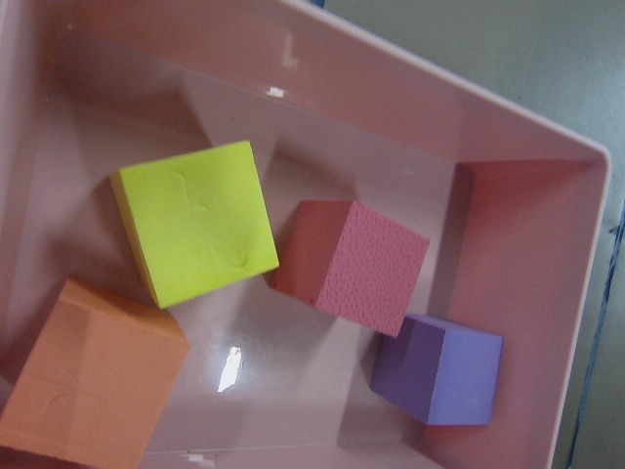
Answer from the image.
### How do the spot at pixel <265, 266> and the spot at pixel <564, 366> compare, which is closer to the camera? Tell me briefly.
That's the spot at pixel <265, 266>.

### Depth to the spot at pixel <565, 299>, please. Round it. Tell me briefly.
31 centimetres from the camera.

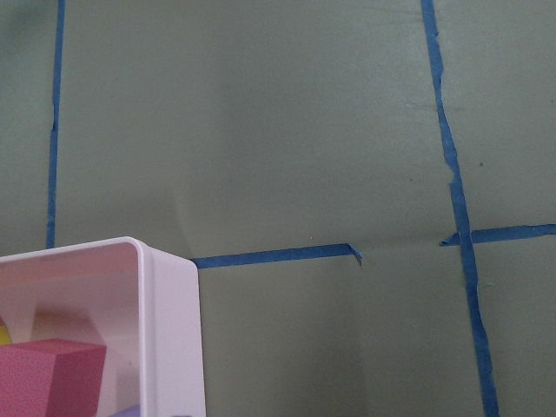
### How do the spot at pixel <281, 56> and the spot at pixel <539, 155> compare, which is closer to the camera? Tell me briefly.
That's the spot at pixel <539, 155>.

### Depth to the spot at pixel <158, 190>, please. Round it. Tell me briefly.
40 centimetres from the camera.

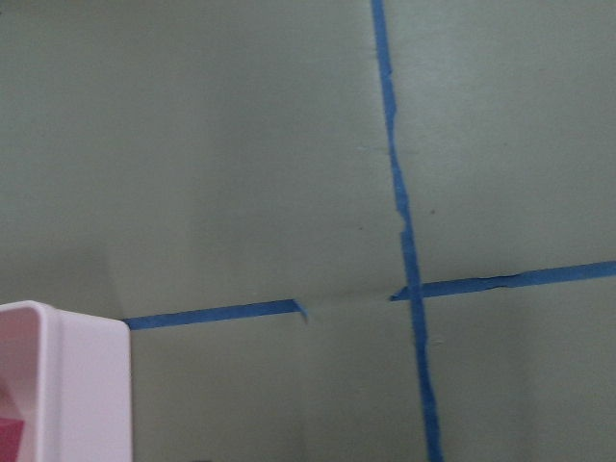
### How do the spot at pixel <446, 100> and the spot at pixel <48, 205> compare, which is closer to the camera? Tell me briefly.
That's the spot at pixel <446, 100>.

### Depth to the spot at pixel <356, 69>, please. Round it. Tell me briefly.
37 centimetres from the camera.

